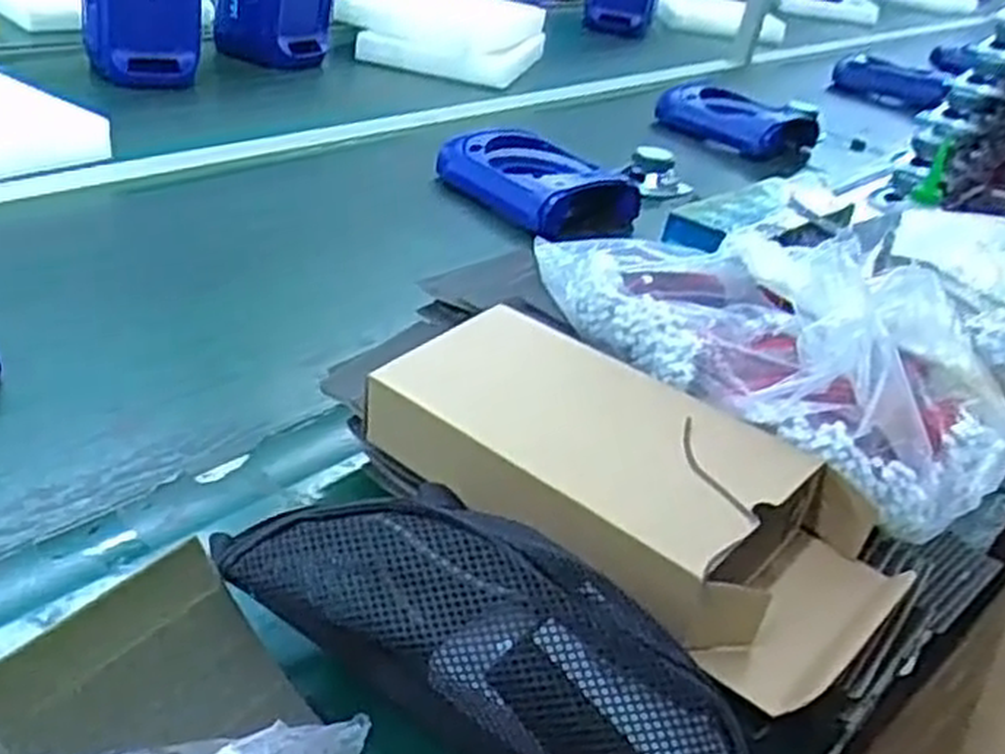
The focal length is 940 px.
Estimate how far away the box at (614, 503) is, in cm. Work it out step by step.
Endpoints: (430, 341), (869, 642)
Physical size ~ 31.0 cm
Size in pixels = sqrt((869 - 430)**2 + (642 - 341)**2) = 532 px
Distance = focal length * physical size / size in pixels = 940 * 31.0 / 532 = 54.8 cm
